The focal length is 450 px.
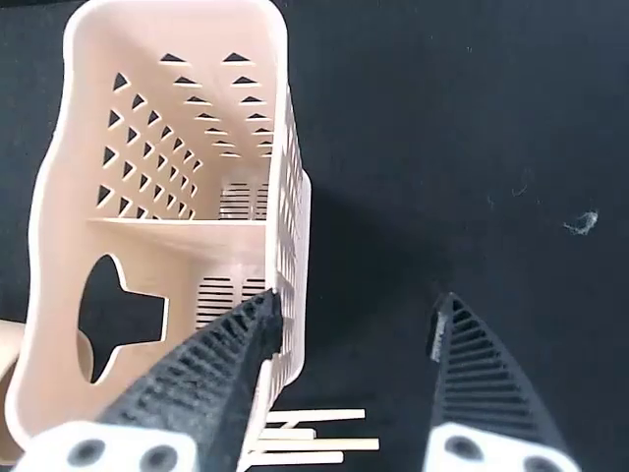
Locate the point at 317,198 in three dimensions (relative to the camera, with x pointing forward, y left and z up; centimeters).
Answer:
(28.9, -0.6, 2.0)

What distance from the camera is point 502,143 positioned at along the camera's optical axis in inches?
11.22

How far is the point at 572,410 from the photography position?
262mm

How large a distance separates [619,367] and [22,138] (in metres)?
0.414

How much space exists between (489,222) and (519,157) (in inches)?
1.80

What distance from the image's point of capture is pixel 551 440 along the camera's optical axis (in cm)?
7.8

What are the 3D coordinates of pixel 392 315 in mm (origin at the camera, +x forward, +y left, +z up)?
(276, -52, -53)

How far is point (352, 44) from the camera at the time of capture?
0.302 meters

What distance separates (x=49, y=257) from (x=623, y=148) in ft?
1.034

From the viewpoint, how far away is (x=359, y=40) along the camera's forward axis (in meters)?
0.302

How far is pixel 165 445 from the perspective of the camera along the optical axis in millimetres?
73

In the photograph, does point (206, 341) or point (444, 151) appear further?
point (444, 151)

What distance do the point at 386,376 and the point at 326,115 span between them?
0.170m

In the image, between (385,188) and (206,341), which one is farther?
(385,188)

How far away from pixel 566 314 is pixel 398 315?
9.9 cm

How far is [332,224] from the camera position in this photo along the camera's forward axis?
28.6 centimetres

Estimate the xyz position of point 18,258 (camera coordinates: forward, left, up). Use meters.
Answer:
(0.303, 0.197, -0.019)

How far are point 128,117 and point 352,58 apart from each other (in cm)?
17.4

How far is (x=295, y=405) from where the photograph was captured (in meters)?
0.274

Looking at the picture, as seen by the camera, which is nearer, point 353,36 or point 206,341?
point 206,341

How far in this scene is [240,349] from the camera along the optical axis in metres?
0.098
